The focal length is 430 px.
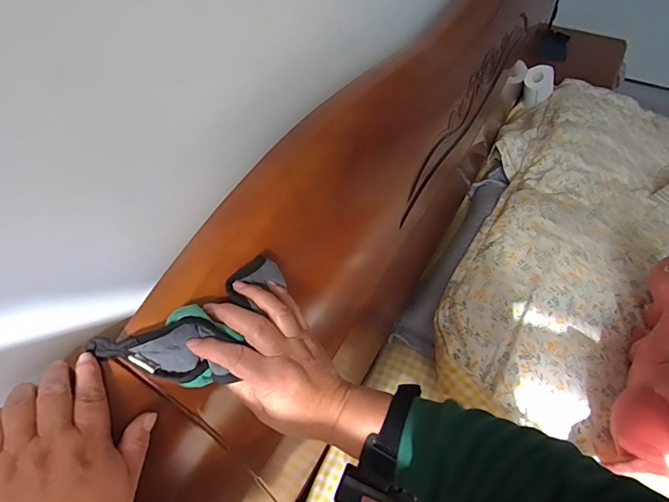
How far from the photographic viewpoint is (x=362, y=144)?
566 millimetres

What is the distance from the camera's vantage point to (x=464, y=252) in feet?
3.170

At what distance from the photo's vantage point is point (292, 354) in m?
0.371

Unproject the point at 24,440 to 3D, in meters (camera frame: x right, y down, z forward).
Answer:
(-0.202, 0.124, 0.295)

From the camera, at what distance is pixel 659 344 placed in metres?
0.745

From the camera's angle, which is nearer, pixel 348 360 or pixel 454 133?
pixel 454 133

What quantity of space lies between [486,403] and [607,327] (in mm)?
353

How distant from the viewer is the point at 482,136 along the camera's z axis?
1171 millimetres

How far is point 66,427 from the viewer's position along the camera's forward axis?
30.5 centimetres

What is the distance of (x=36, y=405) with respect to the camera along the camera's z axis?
12.22 inches

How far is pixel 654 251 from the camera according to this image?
985 millimetres

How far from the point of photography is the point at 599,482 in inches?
11.51

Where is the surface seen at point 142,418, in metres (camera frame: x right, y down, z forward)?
(-0.145, 0.127, 0.335)

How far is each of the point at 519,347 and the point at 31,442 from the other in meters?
0.783

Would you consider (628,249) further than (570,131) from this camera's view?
No

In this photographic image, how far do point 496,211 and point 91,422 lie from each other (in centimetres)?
91.2

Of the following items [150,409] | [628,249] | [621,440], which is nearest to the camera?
[150,409]

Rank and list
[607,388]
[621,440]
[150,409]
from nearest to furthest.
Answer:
[150,409] → [621,440] → [607,388]

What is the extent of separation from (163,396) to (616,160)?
4.080 ft

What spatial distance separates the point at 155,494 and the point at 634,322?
3.164 feet

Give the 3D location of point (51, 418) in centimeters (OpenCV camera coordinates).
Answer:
(-19.1, 11.4, 30.4)

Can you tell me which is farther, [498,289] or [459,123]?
[498,289]

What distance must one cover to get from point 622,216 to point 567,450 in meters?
0.947
